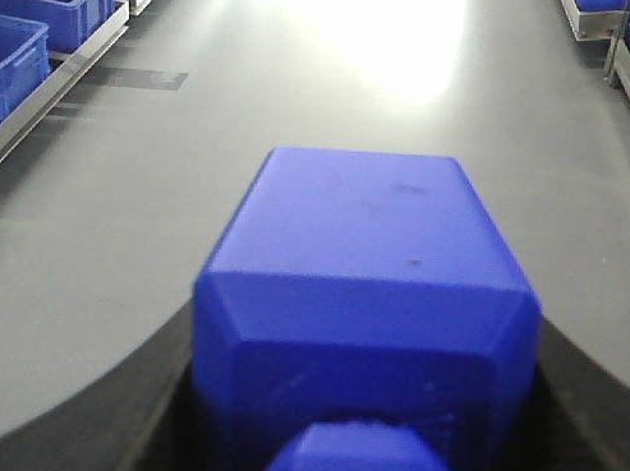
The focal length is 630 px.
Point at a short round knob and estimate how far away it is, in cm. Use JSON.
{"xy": [362, 460], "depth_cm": 7.2}
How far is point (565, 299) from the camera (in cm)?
146.7
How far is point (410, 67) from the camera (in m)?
2.412
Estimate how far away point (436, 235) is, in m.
0.097
